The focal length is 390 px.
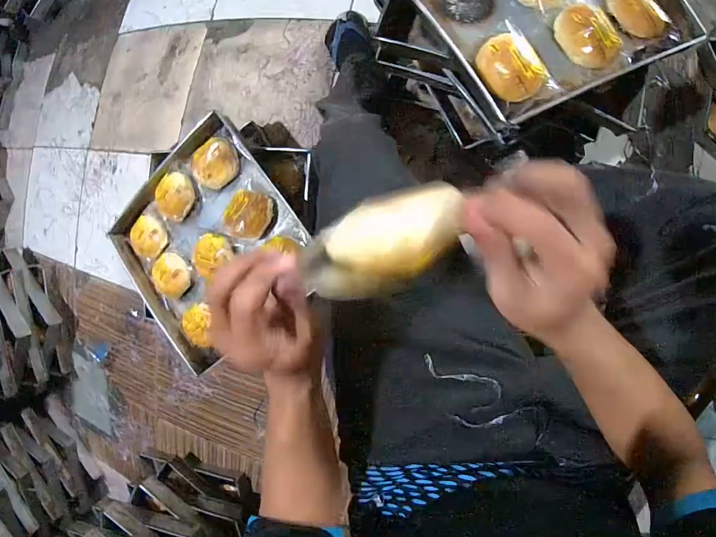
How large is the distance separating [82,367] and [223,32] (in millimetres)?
1255

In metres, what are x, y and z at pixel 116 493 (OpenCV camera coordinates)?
(-1.066, 0.970, 1.251)

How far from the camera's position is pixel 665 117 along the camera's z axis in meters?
0.68

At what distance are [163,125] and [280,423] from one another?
3.213ft

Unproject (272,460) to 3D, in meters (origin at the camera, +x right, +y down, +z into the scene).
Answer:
(-0.081, 0.179, 0.327)

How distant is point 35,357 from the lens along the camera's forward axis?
0.97m

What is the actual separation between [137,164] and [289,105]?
0.51 m

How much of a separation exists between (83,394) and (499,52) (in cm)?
167.7

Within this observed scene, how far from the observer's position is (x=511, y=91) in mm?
430

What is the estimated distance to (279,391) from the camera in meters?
0.32

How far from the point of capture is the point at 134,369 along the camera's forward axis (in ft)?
3.63

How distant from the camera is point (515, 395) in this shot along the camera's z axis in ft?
1.12

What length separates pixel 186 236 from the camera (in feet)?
2.66

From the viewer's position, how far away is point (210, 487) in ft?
3.38

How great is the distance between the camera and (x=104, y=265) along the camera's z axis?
3.522 feet

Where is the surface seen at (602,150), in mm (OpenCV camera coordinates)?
(597, -298, 788)

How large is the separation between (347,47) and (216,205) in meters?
0.44
